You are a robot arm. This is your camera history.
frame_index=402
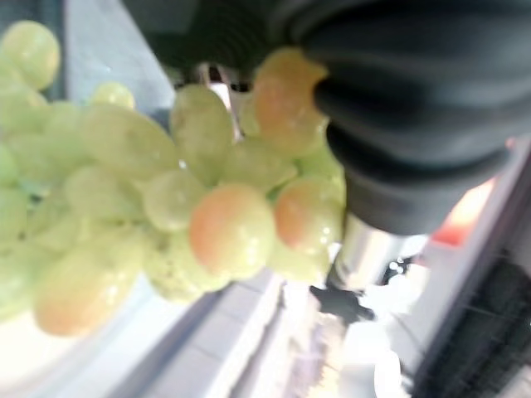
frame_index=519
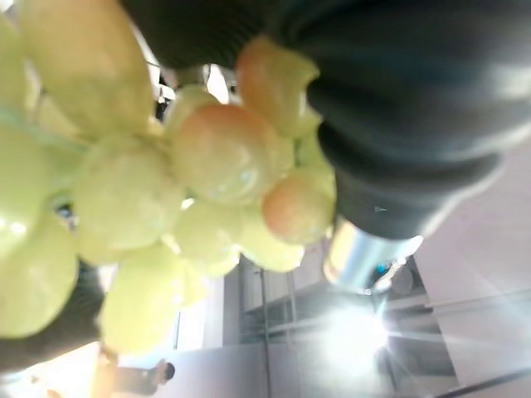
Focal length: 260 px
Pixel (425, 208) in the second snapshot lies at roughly 6.4 centimetres from the camera.
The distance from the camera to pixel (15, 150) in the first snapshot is 8.5 centimetres.
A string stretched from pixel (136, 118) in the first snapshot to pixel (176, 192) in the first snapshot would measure 2.6 centimetres.
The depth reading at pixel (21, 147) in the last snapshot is 6.4 centimetres.
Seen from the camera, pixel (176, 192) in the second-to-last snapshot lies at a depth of 8.2 centimetres.
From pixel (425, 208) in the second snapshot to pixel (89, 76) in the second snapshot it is 9.0 centimetres.
